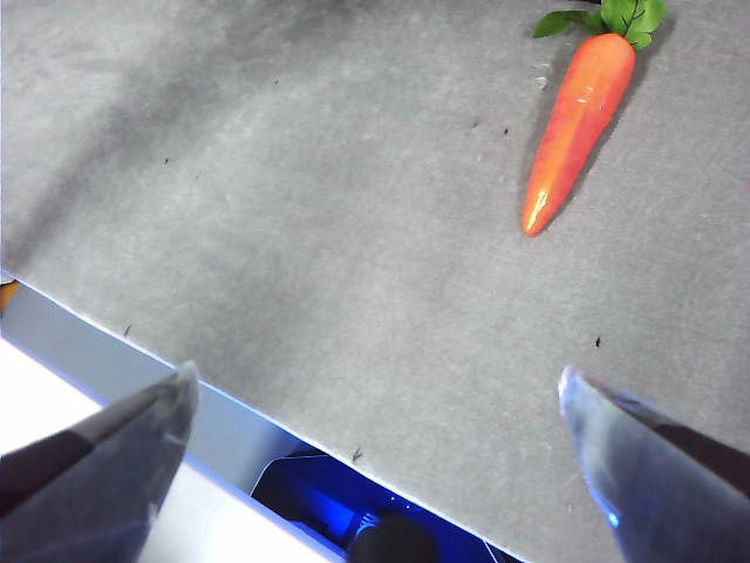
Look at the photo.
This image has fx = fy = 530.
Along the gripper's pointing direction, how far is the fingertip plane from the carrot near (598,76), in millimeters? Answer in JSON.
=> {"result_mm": 245}
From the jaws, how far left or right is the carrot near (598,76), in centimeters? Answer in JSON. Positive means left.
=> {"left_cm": -13.6}
